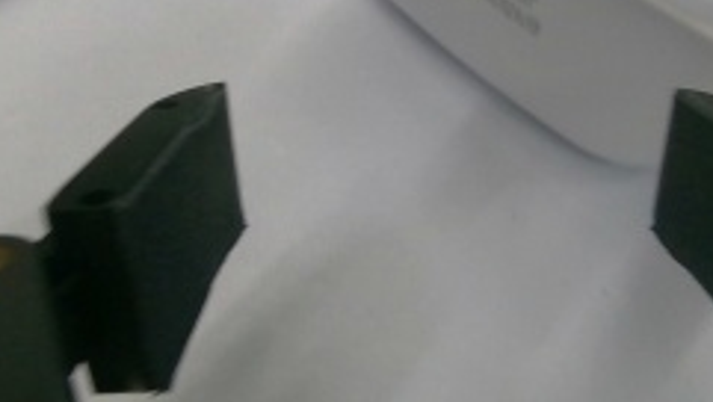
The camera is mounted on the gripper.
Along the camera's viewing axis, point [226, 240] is 10.3 cm out.
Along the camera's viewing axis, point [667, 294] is 13.7 cm out.
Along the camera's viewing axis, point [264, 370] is 12.7 cm out.
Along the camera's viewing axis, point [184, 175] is 8.7 cm out.
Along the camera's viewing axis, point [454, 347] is 13.0 cm out.
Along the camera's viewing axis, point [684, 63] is 10.9 cm out.
